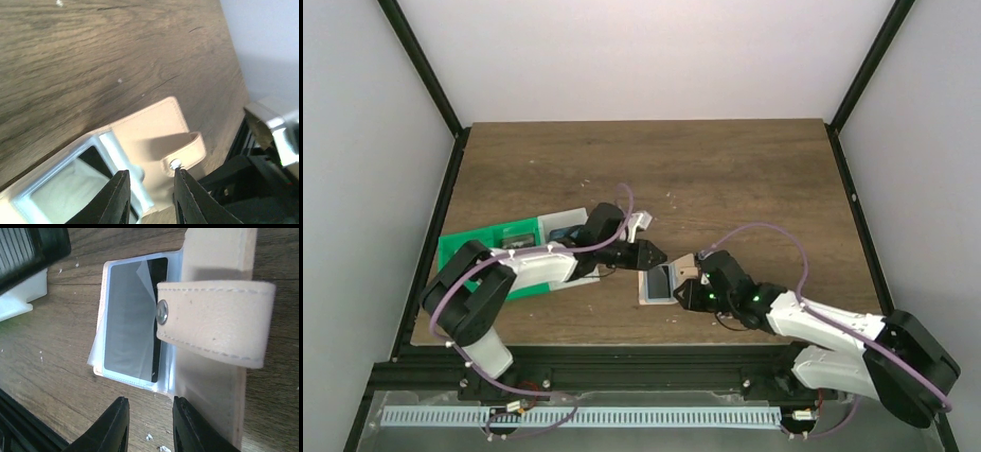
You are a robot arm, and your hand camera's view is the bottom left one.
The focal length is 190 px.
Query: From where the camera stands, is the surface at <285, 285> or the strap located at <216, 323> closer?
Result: The strap located at <216, 323>.
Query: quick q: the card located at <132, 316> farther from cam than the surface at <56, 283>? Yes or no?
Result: No.
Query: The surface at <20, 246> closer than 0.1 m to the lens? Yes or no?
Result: Yes.
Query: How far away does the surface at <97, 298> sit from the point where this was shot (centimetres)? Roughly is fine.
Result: 18 cm.
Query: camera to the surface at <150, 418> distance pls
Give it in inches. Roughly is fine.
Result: 6 in.
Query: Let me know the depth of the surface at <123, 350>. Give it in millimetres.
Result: 147 mm.
